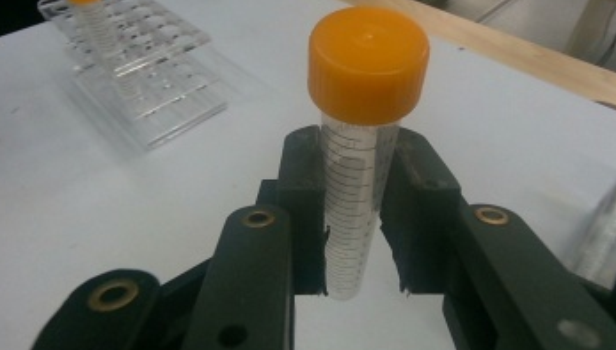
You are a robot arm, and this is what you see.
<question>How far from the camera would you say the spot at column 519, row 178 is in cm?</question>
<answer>28.4cm.</answer>
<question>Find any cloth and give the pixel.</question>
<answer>The camera can't see the cloth from here.</answer>
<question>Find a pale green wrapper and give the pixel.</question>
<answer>I don't see the pale green wrapper anywhere in the frame.</answer>
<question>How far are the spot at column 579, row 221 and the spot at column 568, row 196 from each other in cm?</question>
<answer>It's about 2.2cm.</answer>
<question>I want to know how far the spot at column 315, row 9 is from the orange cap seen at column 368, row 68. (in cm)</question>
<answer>My estimate is 45.2cm.</answer>
